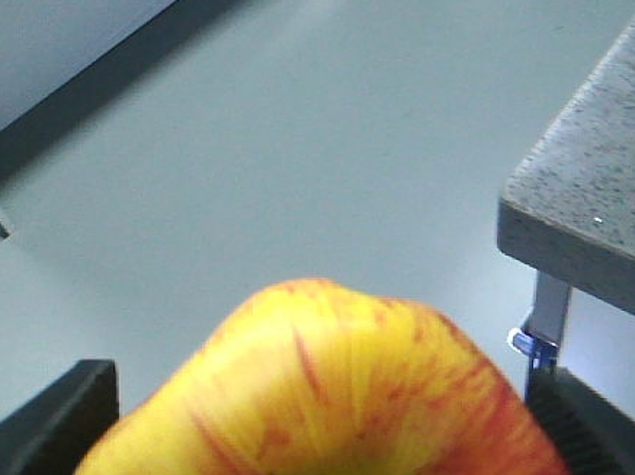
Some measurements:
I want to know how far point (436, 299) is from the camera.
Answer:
about 1294 mm
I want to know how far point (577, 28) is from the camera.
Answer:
about 1715 mm
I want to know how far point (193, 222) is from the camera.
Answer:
about 1502 mm
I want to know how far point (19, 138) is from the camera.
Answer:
about 1761 mm
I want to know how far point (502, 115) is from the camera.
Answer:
about 1561 mm
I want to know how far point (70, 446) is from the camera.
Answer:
about 95 mm
